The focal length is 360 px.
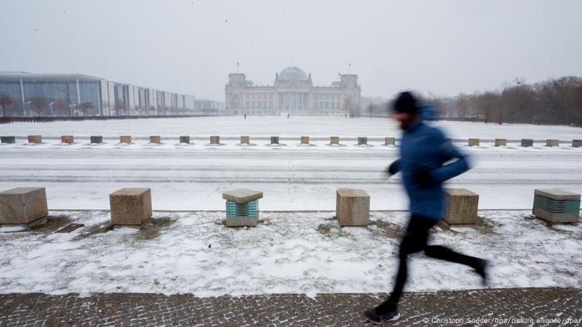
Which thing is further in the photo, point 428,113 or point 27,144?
point 27,144

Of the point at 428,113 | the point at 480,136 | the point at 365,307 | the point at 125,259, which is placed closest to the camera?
the point at 428,113

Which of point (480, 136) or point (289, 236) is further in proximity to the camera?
point (480, 136)

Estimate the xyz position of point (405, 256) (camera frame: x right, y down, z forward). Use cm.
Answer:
(113, 91, 355)

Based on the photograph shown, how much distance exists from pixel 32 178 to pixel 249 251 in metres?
10.1

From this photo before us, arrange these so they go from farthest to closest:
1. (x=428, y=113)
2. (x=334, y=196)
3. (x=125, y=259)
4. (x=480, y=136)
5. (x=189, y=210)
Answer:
(x=480, y=136)
(x=334, y=196)
(x=189, y=210)
(x=125, y=259)
(x=428, y=113)

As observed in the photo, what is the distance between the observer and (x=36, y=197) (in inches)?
266

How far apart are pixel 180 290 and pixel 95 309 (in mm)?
903

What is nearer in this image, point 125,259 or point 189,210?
point 125,259

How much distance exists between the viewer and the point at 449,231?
6363 mm

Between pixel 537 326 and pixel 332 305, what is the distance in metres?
2.08

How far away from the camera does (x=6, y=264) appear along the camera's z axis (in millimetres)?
5016

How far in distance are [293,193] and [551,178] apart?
9383 mm

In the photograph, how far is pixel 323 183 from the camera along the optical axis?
11.3 meters

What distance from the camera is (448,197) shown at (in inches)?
263

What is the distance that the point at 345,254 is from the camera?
5.43 m

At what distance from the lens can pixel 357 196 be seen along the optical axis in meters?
6.57

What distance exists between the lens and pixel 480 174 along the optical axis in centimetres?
1296

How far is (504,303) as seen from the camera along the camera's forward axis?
4.07m

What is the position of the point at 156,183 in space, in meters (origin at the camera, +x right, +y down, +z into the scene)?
(-4.13, 0.63, 11.07)

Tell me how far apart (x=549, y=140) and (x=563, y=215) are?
68.8 ft

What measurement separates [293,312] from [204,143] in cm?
2051

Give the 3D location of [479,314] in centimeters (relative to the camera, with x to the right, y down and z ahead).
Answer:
(202, 162, 387)
